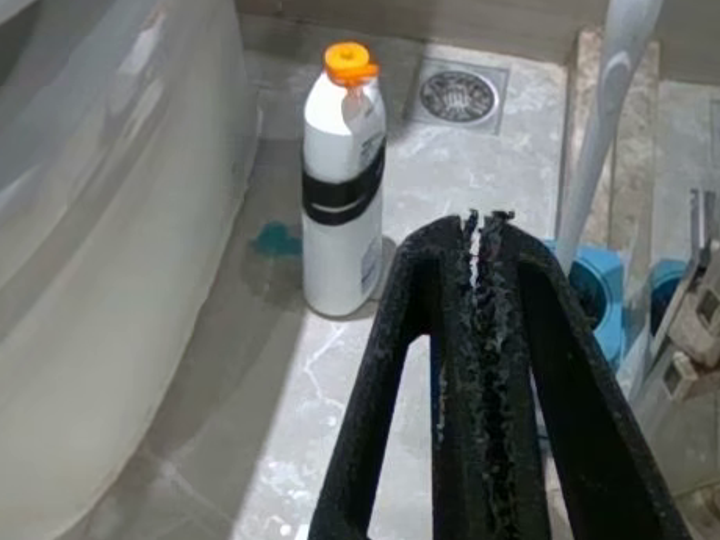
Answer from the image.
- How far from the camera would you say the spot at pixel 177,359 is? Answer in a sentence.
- The spot at pixel 177,359 lies at roughly 81.8 centimeters from the camera.
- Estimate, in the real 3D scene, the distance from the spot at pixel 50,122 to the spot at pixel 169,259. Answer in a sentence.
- Between the spot at pixel 50,122 and the spot at pixel 169,259, the distance is 28.2 centimeters.
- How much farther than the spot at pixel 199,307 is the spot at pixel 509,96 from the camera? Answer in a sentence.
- The spot at pixel 509,96 is farther from the camera than the spot at pixel 199,307 by 16.6 centimeters.
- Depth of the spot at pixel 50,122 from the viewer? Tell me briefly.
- The spot at pixel 50,122 sits 44.4 centimeters from the camera.
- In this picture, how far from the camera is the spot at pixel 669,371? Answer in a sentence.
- In this image, the depth of the spot at pixel 669,371 is roughly 55.0 centimeters.
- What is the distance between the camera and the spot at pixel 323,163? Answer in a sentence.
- The spot at pixel 323,163 has a depth from the camera of 72.1 centimeters.
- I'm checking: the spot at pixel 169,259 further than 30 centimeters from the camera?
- yes
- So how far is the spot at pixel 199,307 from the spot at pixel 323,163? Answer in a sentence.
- The spot at pixel 323,163 lies at a distance from the spot at pixel 199,307 of about 20.9 centimeters.
